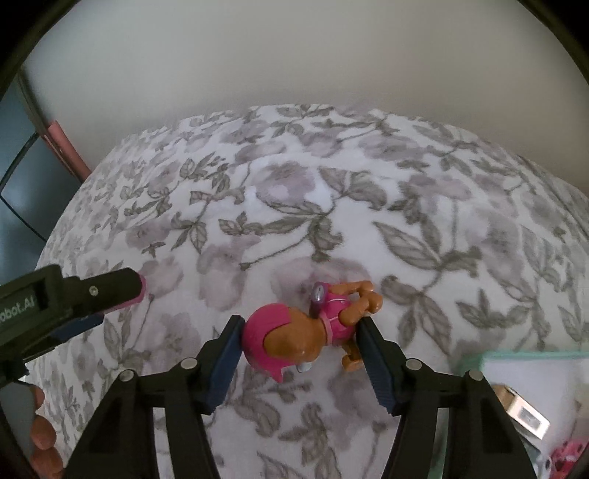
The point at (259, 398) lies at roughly 13.0 cm from the camera.
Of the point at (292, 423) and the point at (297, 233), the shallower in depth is the point at (292, 423).
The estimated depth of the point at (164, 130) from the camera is 40.0 cm.
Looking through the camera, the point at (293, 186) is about 20.1 cm away.
